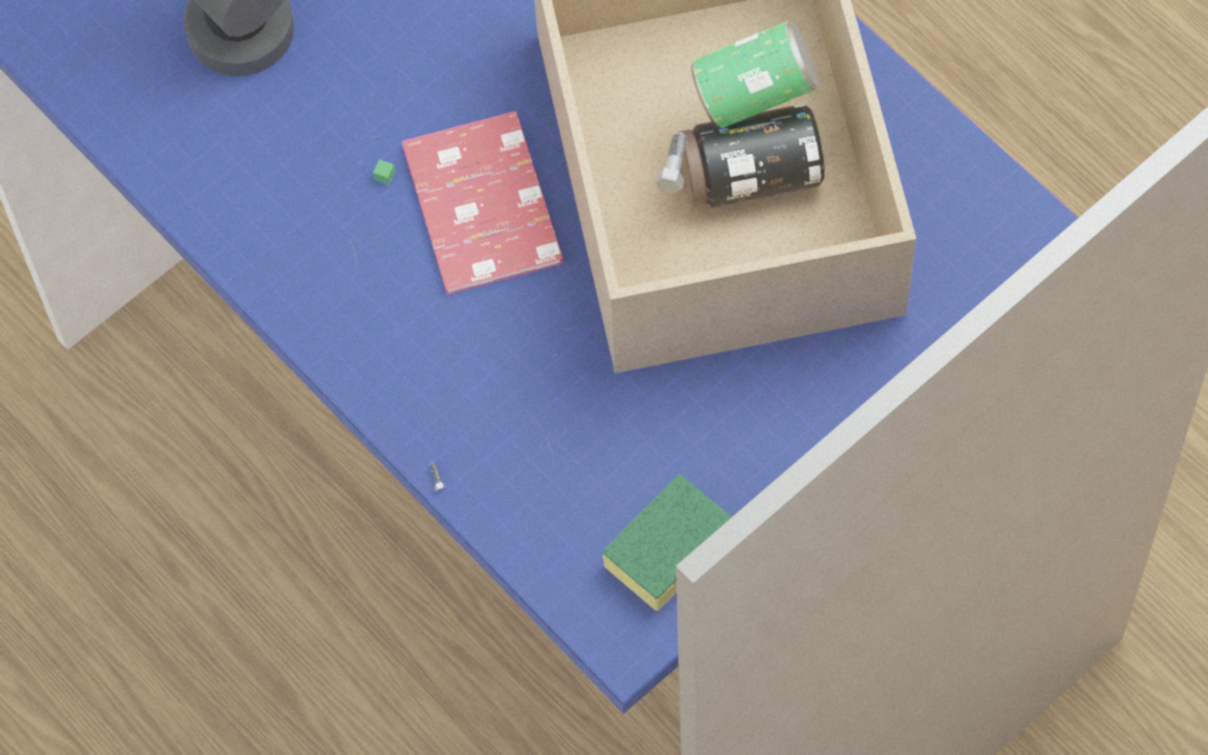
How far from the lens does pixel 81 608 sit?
4.314 metres

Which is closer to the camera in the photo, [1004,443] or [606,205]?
[1004,443]

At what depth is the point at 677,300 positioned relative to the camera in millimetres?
3328

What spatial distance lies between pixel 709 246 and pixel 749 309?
14.4cm

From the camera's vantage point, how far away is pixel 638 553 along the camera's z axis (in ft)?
10.919

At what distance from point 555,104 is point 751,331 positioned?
332mm

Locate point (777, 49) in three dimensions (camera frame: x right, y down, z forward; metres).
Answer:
(0.171, -0.324, 3.401)

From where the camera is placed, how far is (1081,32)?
4616 mm

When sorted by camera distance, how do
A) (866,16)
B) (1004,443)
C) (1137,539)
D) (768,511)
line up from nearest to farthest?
1. (768,511)
2. (1004,443)
3. (1137,539)
4. (866,16)

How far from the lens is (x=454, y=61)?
3.604 m

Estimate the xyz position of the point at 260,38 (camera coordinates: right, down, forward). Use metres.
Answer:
(-0.358, -0.353, 3.582)

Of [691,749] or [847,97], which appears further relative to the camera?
[847,97]

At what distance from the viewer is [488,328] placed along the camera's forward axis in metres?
3.474

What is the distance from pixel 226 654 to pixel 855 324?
1164 millimetres

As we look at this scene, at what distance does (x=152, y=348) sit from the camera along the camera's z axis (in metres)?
4.461

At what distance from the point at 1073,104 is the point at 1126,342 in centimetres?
140.8

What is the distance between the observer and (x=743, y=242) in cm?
350.3
